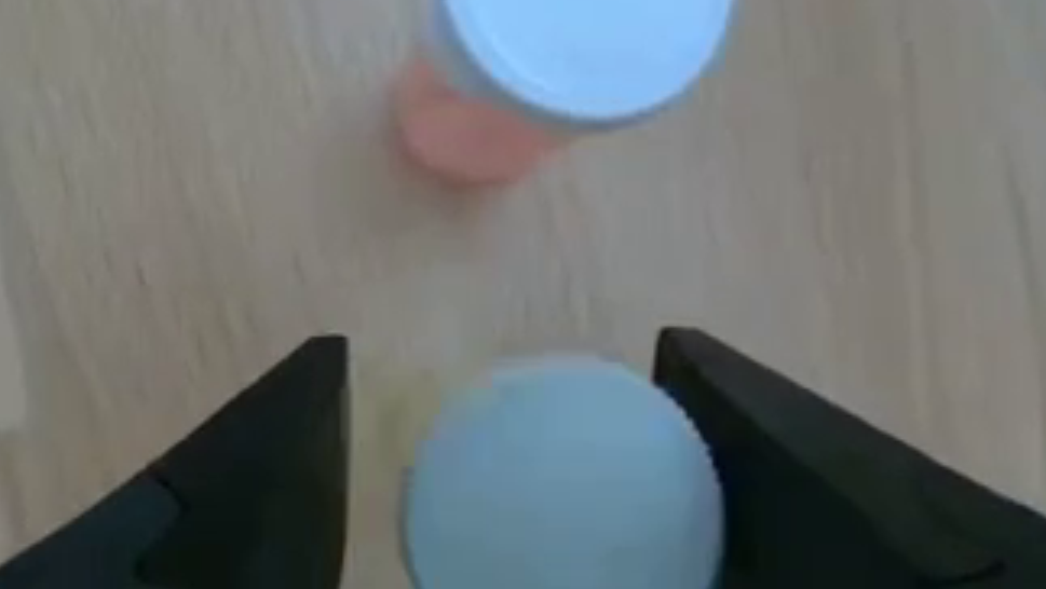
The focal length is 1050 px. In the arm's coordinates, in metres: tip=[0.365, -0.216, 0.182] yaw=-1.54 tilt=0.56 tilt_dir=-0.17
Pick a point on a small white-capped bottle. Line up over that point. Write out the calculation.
Small white-capped bottle: pixel (578, 21)
Going straight down, the gripper lands at: (503, 390)
Offset right in the image: about 0.002 m
Offset up in the image: about 0.032 m
Image right, in the arm's axes = (cos(yaw), sin(yaw)) = (cos(-1.54), sin(-1.54)) = (0.031, -1.000)
Image up, in the arm's axes = (-sin(yaw), cos(yaw)) = (1.000, 0.031)
Move = offset right * image right + offset up * image up = 0.002 * (0.031, -1.000) + 0.032 * (1.000, 0.031) = (0.032, -0.001) m
Goal = tip + move = (0.365, -0.216) + (0.032, -0.001) = (0.397, -0.217) m
Length of the move = sqrt(0.032^2 + (-0.001)^2) = 0.032 m
Lined up to begin with (within 0.02 m)? 0.032 >= 0.02, so no
